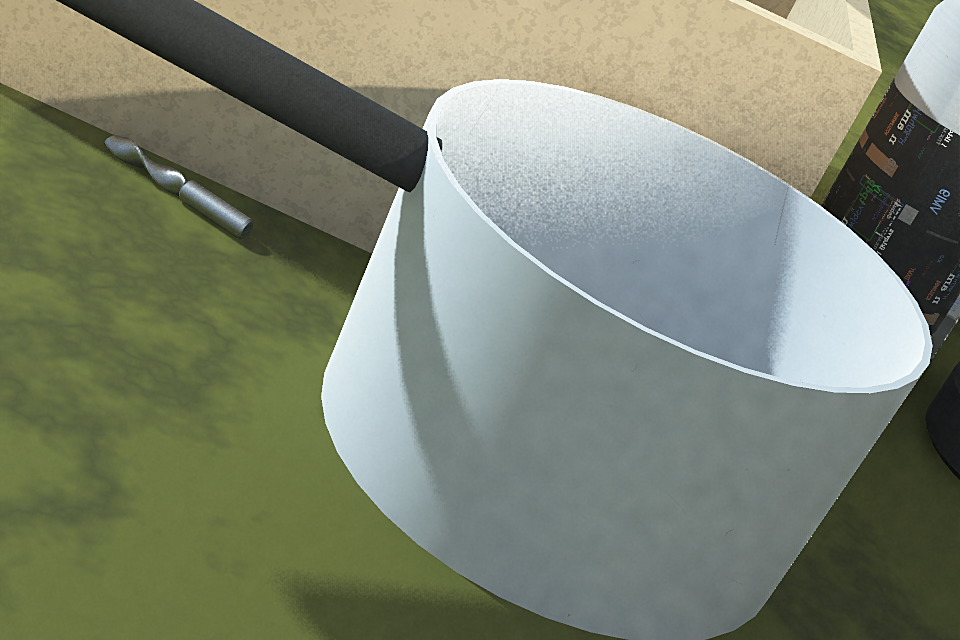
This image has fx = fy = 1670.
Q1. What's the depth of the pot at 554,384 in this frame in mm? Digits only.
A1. 532

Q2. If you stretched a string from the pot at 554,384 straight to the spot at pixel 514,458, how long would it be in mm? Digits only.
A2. 32

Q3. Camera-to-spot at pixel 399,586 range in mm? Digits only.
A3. 552

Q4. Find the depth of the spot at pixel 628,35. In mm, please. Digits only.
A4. 683

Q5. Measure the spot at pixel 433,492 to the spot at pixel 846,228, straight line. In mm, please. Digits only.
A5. 214

